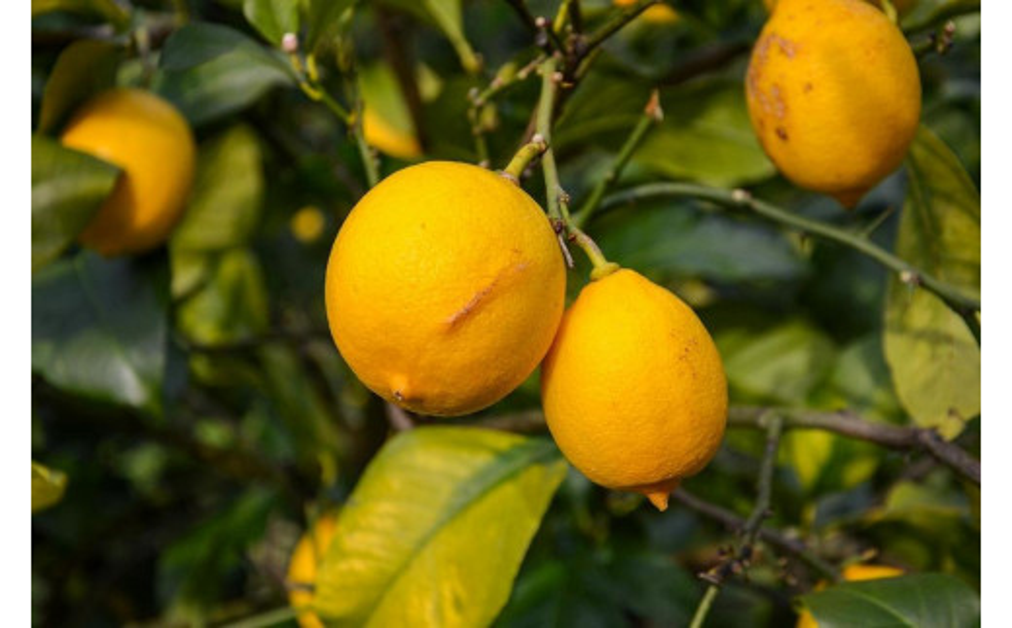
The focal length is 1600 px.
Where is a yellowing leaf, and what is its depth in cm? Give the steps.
Pixel: (919, 312)
Edge pixels: (935, 137), (935, 424)
Size in the image = 424 - 137 = 287 px
Real size ≈ 9.7 cm
Depth = focal length * real size / size in the image = 1600 * 9.7 / 287 = 54.1 cm
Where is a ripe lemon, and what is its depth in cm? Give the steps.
Pixel: (444, 288)
Edge pixels: (423, 413), (466, 164)
Size in the image = sqrt((466 - 423)^2 + (413 - 164)^2) = 253 px
Real size ≈ 6.3 cm
Depth = focal length * real size / size in the image = 1600 * 6.3 / 253 = 39.8 cm
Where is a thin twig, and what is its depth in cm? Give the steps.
Pixel: (806, 226)
Edge pixels: (612, 195), (977, 300)
Size in the image = sqrt((977 - 612)^2 + (300 - 195)^2) = 380 px
Real size ≈ 11.7 cm
Depth = focal length * real size / size in the image = 1600 * 11.7 / 380 = 49.3 cm
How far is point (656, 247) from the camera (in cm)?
60.2
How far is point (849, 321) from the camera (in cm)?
66.3
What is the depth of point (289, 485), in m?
0.677
